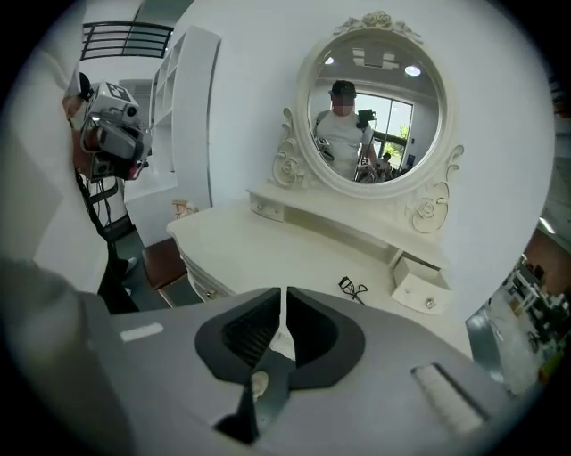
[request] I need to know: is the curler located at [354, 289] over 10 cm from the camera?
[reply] Yes
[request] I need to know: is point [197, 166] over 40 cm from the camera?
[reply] Yes
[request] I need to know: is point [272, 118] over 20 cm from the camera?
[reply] Yes
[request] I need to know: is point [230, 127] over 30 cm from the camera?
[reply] Yes
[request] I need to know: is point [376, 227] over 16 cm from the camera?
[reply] Yes
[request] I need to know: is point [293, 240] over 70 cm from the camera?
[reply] No
